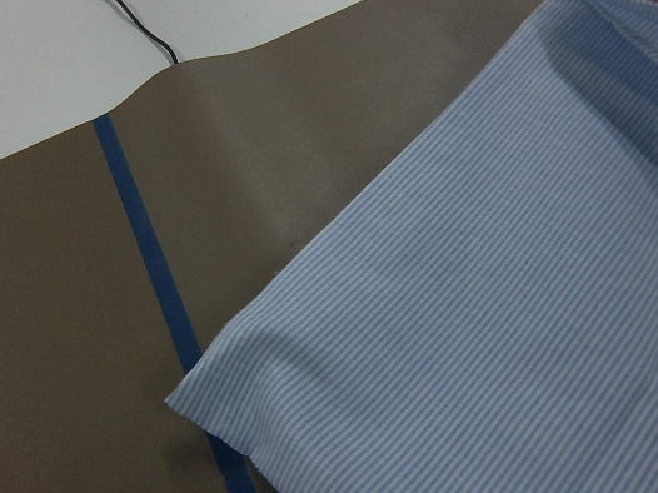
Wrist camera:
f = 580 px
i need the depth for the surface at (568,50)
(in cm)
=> 30 cm.
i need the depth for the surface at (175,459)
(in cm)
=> 23 cm.
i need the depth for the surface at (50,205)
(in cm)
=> 30 cm.
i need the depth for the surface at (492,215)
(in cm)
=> 26 cm.
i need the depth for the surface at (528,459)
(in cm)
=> 21 cm.
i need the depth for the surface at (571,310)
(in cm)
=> 24 cm.
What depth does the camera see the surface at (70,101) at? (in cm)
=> 49 cm.
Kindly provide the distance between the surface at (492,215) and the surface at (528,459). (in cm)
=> 10 cm.
